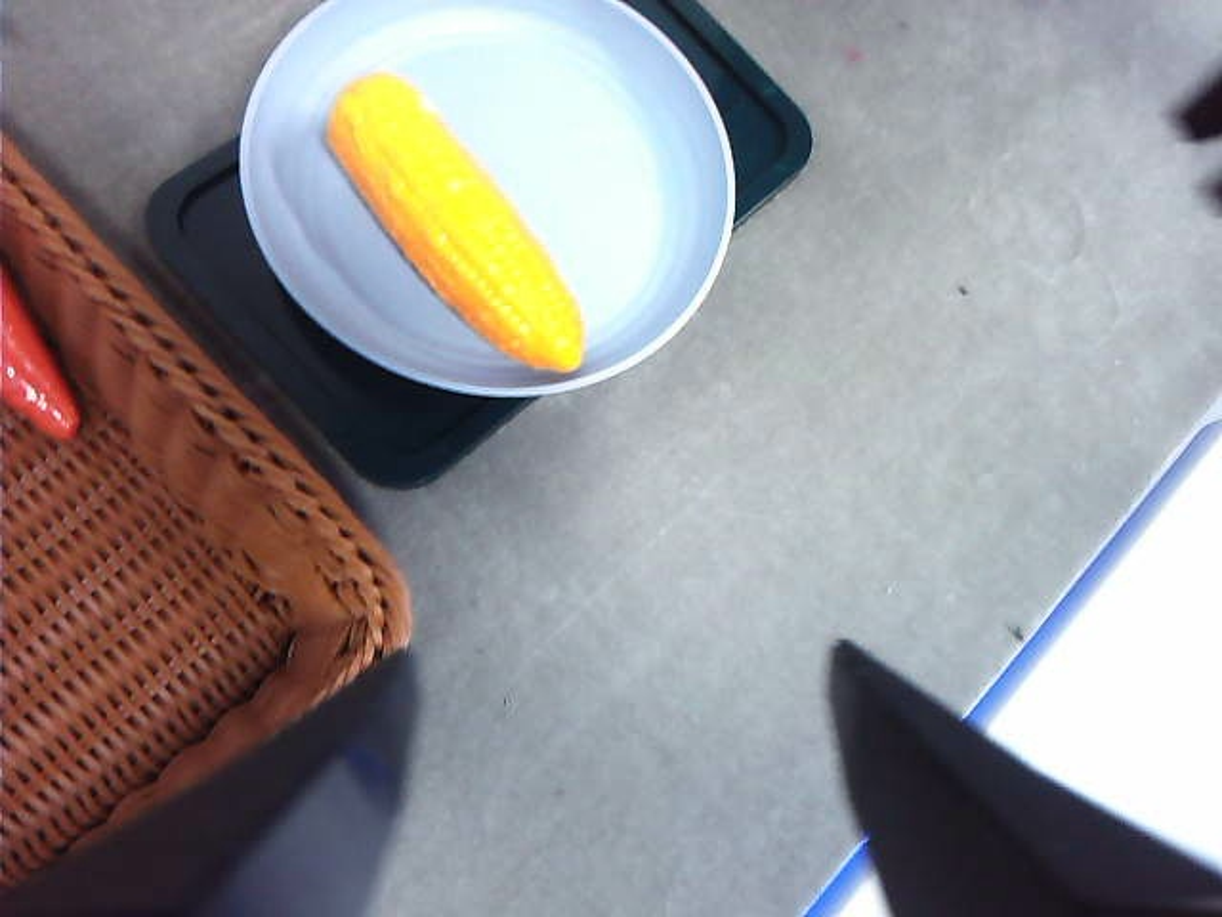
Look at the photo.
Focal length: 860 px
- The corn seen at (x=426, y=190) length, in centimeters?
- 15 cm
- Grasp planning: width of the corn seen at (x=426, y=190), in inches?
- 2 in
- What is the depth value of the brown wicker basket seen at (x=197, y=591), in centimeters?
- 32 cm
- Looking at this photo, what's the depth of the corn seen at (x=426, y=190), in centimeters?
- 34 cm
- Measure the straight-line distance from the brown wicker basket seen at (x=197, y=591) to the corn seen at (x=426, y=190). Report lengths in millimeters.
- 175 mm
